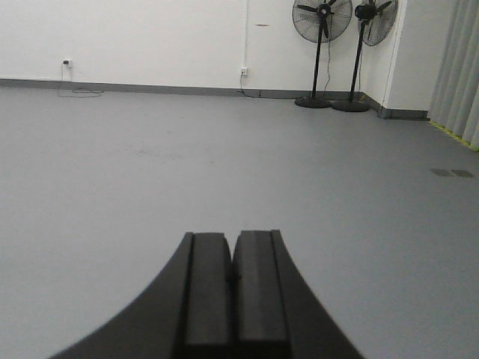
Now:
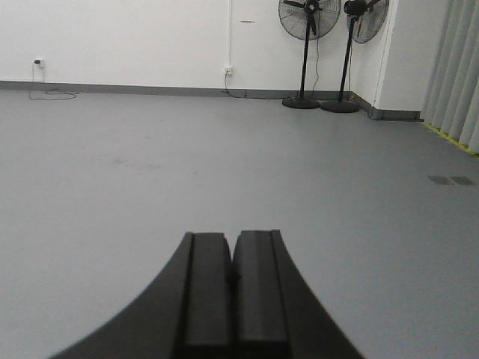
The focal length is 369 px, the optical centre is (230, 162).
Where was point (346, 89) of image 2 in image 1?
[356, 89]
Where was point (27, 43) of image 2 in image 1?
[57, 44]
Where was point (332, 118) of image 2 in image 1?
[342, 117]
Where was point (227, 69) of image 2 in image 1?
[242, 70]
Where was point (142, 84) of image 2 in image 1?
[162, 83]
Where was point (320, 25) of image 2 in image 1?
[332, 28]
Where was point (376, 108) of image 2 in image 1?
[385, 107]
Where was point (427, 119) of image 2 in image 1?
[433, 118]
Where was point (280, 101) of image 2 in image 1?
[293, 101]
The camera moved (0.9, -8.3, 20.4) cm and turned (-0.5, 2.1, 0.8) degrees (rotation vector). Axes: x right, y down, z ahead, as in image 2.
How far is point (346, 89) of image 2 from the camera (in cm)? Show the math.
Same point in image 1: (356, 89)
Lens distortion: small
Without the rotation = (356, 89) rotated by (0.5, -2.1, -0.8) degrees = (340, 85)
Parallax in x = 340 - 346 = -6 px, too small to triangulate
Depth ≈ 396.6 cm
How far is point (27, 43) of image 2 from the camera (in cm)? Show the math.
Same point in image 1: (57, 44)
Lens distortion: small
Without the rotation = (57, 44) rotated by (0.5, -2.1, -0.8) degrees = (38, 41)
Parallax in x = 38 - 27 = 11 px
Pixels from centre = 38 - 230 = -192 px
Depth = (focal length * move right - pixels from centre * move ahead) / parallax = (369 * 0.9 - (-192) * 20.4) / 11 = (332.1 - (-3916.8)) / 11 = 4248.9 / 11 = 386.3 cm
